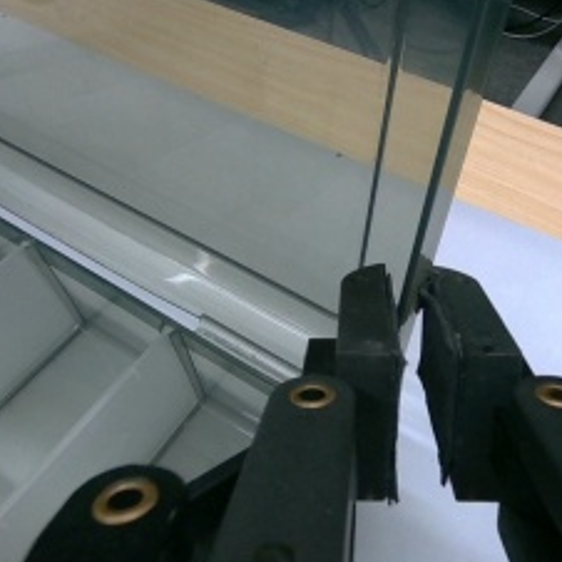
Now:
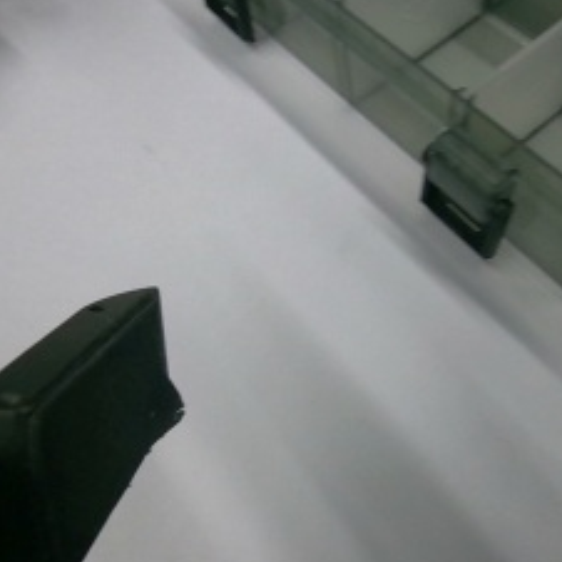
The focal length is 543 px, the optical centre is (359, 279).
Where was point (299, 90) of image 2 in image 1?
out of view
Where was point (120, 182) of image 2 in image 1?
out of view
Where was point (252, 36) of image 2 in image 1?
out of view
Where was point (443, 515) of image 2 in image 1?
out of view
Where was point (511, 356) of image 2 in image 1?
out of view
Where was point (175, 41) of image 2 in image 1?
out of view
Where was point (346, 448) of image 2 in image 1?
out of view
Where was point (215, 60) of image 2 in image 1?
out of view
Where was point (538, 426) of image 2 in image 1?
out of view
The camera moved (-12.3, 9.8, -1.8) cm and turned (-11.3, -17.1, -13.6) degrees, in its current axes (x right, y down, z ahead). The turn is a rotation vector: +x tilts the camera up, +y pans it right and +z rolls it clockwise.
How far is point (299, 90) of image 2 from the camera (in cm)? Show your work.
In image 1: out of view, so can't triangulate
Depth ≈ 18.8 cm
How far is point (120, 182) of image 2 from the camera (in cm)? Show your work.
In image 1: out of view, so can't triangulate
Depth ≈ 17.8 cm
